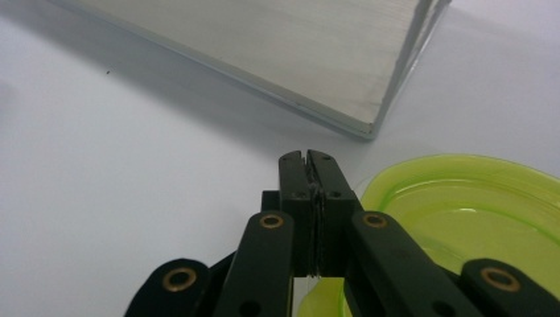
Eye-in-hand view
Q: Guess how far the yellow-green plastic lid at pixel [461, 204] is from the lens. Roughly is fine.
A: Maybe 5 in.
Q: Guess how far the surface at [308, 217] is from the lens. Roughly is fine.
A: Maybe 3 in.
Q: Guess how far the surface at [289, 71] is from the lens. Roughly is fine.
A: Maybe 8 in.
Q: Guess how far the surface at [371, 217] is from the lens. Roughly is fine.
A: Maybe 3 in.
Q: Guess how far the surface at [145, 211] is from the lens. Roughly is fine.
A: Maybe 7 in.
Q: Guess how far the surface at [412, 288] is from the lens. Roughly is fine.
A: Maybe 2 in.
